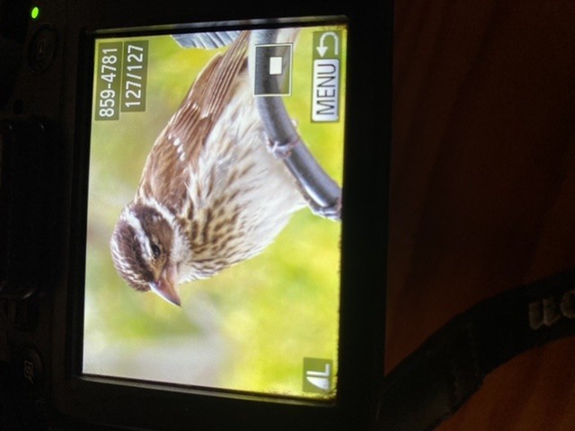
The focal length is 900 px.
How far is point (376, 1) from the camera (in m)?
0.15
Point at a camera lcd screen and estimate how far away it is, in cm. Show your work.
Location: (214, 211)
Endpoints: (211, 389), (216, 28)
Size in pixels = √((216 - 211)² + (389 - 28)²) = 361 px
True size ≈ 6.2 cm
Depth = focal length · true size / size in pixels = 900 · 6.2 / 361 = 15.5 cm
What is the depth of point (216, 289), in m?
0.15
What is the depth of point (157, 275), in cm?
15.7
